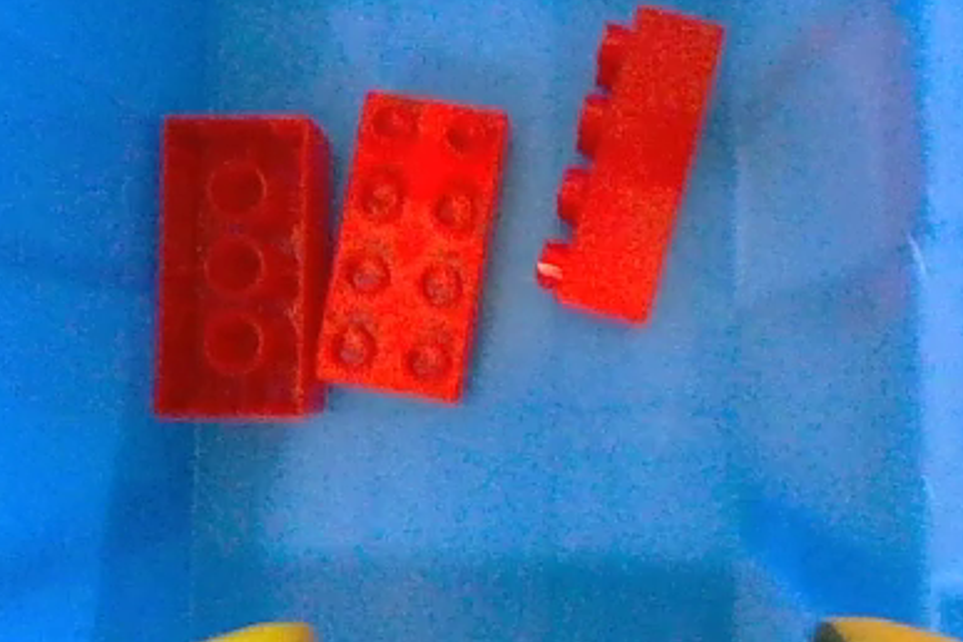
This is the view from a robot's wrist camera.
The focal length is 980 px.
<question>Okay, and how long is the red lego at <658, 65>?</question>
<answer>Approx. 2.6 inches</answer>
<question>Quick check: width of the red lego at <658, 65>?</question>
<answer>Approx. 1.0 inches</answer>
